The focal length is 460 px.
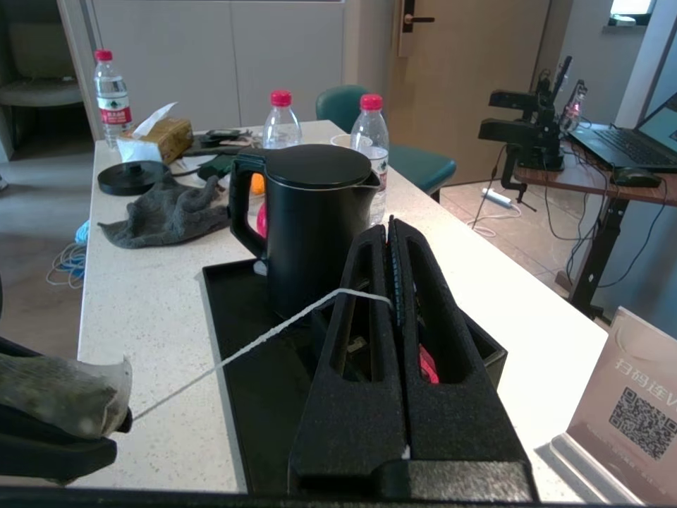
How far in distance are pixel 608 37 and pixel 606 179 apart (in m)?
2.35

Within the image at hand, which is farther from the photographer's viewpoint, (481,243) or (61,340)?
(61,340)

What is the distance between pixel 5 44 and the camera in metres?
3.60

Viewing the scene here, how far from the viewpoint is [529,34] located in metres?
2.47

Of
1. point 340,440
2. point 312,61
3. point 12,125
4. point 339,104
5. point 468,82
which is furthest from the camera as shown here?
point 12,125

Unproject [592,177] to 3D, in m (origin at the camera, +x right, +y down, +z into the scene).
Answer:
(0.612, -0.185, 1.069)

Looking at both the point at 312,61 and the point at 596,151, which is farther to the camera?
the point at 312,61

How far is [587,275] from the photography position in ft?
4.29

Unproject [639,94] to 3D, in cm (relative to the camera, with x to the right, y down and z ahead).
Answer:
(100.0, -53.1, 146.2)

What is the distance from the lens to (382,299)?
0.10 metres

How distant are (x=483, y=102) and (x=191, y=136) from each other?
2.02m

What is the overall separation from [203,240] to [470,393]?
69.6 centimetres

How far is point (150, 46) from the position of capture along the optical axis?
1836 millimetres

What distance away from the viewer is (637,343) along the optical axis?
33.5 cm

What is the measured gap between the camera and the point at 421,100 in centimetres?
244.3

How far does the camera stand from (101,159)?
3.395 feet

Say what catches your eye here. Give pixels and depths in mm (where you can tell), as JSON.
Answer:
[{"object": "kettle", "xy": [314, 219], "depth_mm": 490}, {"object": "white string", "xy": [283, 326]}]

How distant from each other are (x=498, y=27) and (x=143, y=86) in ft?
5.93
